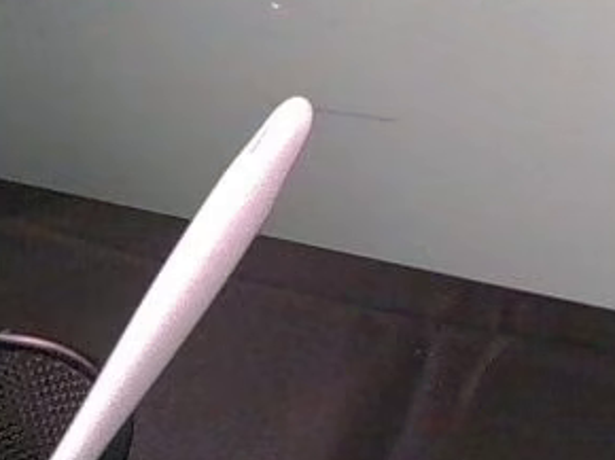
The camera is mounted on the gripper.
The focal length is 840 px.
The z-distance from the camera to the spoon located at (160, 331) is 0.158 metres.
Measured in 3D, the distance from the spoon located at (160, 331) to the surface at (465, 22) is 0.563 metres.
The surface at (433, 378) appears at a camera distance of 0.358 metres.
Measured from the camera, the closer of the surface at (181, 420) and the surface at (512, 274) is the surface at (181, 420).
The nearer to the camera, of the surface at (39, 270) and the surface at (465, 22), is the surface at (39, 270).
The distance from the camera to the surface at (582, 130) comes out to 0.664 metres.
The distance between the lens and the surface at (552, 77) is 0.655 metres.
